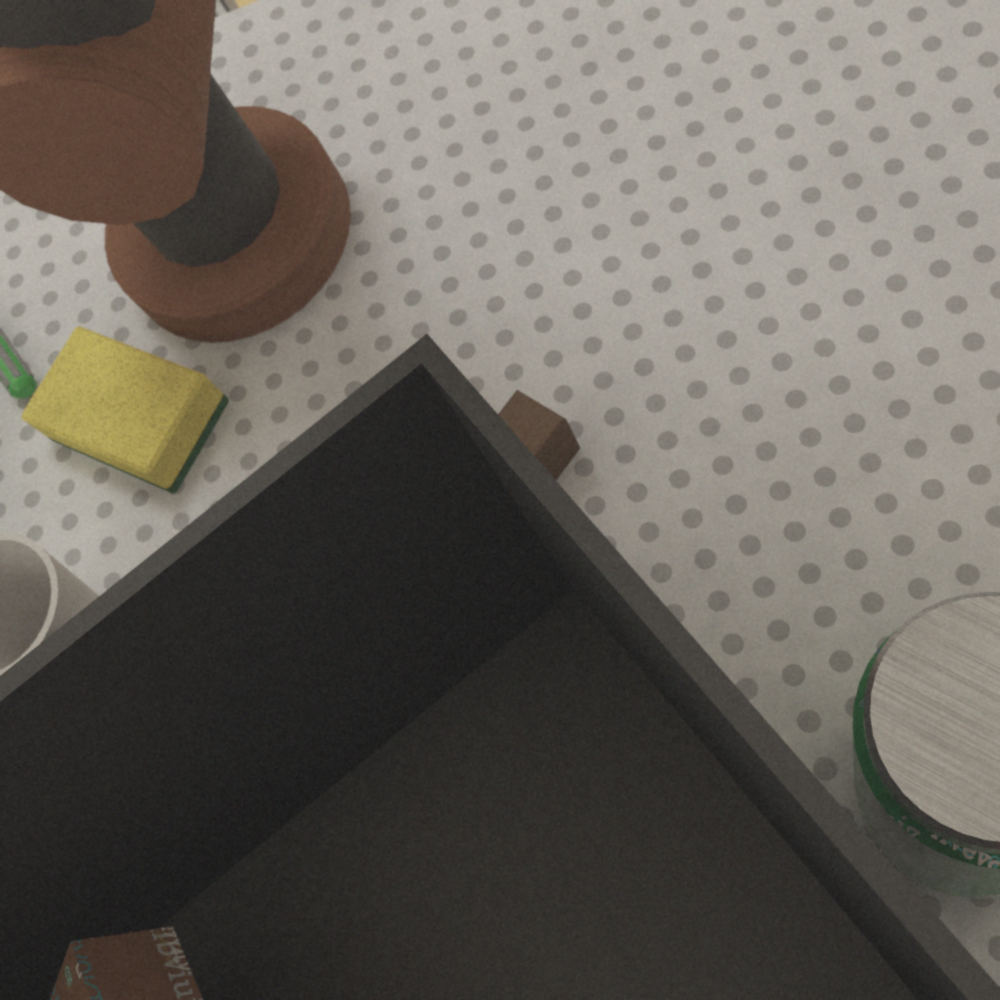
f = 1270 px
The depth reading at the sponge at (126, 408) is 0.63 metres.
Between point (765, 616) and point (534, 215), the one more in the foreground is point (765, 616).
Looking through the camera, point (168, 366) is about 0.63 metres away.
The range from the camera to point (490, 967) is 0.51 metres.
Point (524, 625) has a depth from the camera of 0.56 metres.
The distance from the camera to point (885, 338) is 0.57 metres.
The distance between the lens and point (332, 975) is 0.53 metres.
